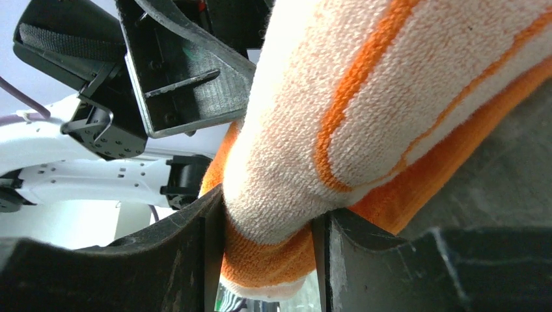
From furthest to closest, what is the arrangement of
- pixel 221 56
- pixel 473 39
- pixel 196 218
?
pixel 221 56
pixel 196 218
pixel 473 39

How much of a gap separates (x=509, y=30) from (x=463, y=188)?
72 mm

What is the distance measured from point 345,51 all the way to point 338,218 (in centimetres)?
5.2

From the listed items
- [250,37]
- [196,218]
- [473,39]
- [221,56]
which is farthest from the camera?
[250,37]

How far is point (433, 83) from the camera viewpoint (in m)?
0.070

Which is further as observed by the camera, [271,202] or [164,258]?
[271,202]

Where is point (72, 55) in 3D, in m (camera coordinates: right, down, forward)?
(-0.153, -0.073, 0.205)

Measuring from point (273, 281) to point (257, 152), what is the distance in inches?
2.78

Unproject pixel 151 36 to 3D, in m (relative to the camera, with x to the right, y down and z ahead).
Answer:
(-0.069, -0.063, 0.150)

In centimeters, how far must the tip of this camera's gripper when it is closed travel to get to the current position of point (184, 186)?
29.9

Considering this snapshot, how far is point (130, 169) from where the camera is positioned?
410 millimetres

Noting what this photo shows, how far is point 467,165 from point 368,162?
6.0cm

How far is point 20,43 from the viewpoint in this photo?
196 millimetres

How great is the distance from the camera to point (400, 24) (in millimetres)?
63

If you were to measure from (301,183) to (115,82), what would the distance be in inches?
8.79

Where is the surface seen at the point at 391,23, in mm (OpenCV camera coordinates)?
(25, -30, 63)

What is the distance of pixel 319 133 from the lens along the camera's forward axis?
82 mm

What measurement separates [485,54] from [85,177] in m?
0.464

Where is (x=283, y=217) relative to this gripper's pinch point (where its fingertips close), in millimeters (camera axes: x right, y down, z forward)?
(7, 4, -46)

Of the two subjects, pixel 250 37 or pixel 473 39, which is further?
pixel 250 37

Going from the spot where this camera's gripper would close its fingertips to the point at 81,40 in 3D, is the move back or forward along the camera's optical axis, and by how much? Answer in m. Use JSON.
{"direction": "forward", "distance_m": 0.053}

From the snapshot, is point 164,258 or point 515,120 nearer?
point 164,258

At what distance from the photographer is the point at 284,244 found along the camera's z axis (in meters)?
0.118

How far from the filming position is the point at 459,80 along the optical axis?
0.070 m

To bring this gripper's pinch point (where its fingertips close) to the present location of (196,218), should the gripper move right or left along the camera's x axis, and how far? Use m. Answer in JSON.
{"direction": "left", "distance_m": 0.023}

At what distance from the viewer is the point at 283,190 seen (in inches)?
3.83

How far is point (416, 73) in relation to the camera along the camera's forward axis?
68mm
